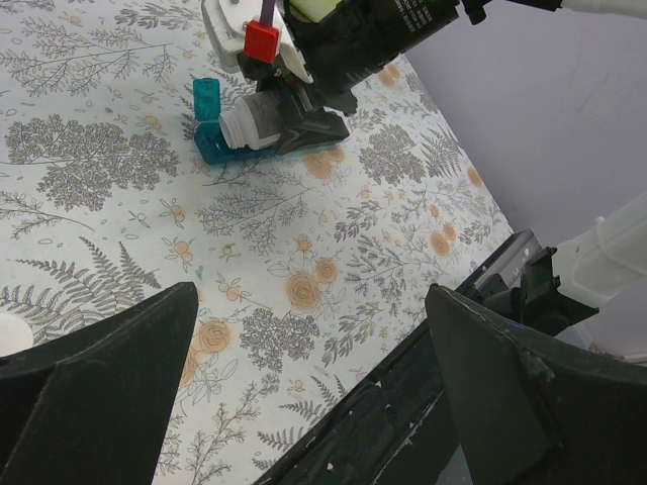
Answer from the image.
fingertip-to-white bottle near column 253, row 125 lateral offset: left 5.7 centimetres
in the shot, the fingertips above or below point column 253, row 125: below
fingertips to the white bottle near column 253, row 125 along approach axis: 23.5 centimetres
